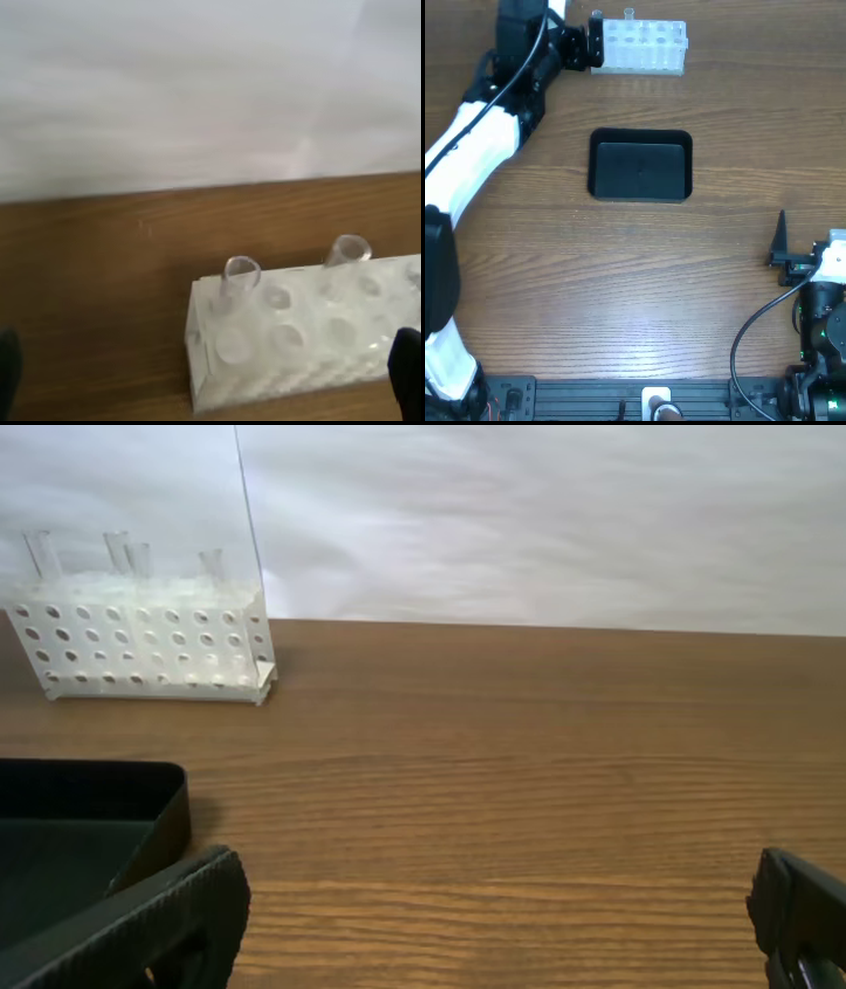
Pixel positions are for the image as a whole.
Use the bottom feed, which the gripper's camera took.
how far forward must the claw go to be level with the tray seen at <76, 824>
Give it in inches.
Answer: approximately 5.7 inches
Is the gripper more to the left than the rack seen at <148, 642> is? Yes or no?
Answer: no
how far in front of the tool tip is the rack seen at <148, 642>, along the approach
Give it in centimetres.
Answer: approximately 29.1 centimetres
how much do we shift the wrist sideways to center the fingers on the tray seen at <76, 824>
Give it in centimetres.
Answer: left 27.2 centimetres
